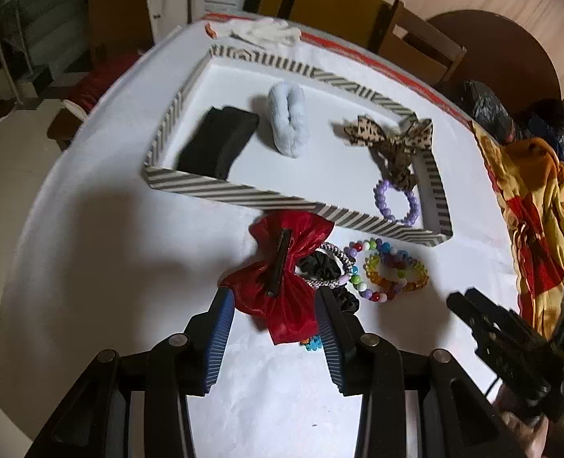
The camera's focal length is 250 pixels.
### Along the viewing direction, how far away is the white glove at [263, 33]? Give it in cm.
37

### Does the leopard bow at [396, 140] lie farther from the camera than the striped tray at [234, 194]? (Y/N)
Y

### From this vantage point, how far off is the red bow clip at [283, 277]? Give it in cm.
18

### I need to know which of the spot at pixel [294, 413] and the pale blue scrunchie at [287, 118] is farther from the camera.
pale blue scrunchie at [287, 118]

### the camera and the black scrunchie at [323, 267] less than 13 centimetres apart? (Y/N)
N

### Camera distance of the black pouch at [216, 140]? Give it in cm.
21

